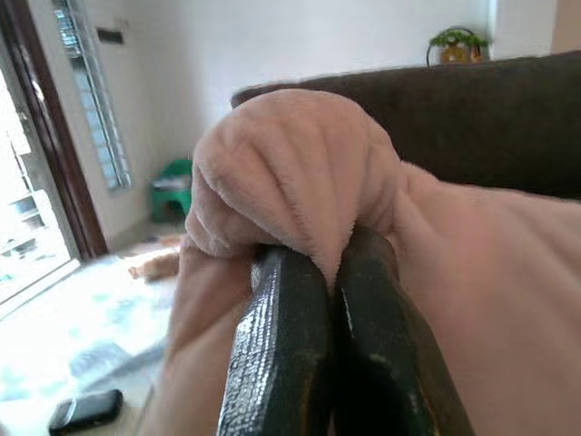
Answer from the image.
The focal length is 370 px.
The spot at pixel (277, 116) is at a depth of 0.087 m.
Of the spot at pixel (438, 77) and the spot at pixel (336, 165), the one farther from the camera is the spot at pixel (438, 77).
From where the picture was taken, the spot at pixel (483, 227) is about 0.112 m away.
The distance from the camera to the spot at pixel (424, 70) is 0.649 m.
The spot at pixel (251, 327) has a depth from the camera of 0.062 m.
